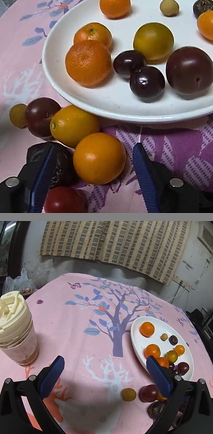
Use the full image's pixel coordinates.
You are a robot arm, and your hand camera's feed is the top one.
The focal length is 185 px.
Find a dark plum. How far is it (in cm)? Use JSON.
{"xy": [42, 117], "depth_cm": 15.7}
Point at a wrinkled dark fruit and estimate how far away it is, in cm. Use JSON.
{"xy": [63, 166], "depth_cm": 13.4}
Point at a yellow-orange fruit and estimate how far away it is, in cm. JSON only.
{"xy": [74, 126], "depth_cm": 13.9}
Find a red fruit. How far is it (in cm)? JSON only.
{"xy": [64, 204], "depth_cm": 11.1}
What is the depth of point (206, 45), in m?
0.170
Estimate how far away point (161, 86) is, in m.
0.140
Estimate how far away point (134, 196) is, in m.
0.121
